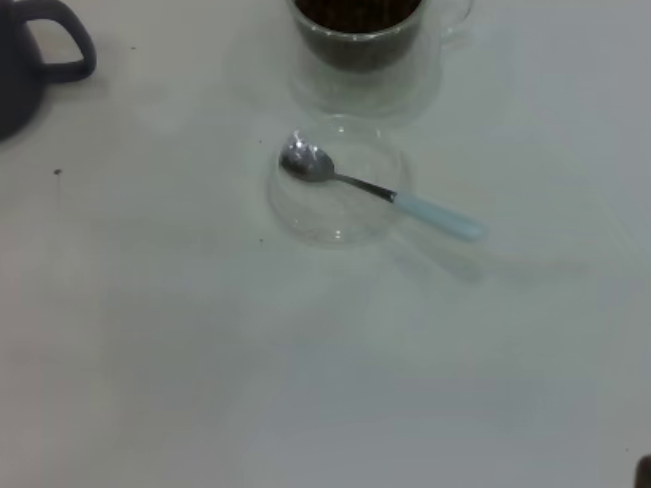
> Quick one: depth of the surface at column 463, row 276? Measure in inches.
21.2
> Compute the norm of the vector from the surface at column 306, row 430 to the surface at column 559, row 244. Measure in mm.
180
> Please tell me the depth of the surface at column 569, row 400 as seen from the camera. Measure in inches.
19.4
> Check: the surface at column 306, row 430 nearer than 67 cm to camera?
yes
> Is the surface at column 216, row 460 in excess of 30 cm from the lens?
yes
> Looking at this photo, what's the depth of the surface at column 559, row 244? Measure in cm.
54.5
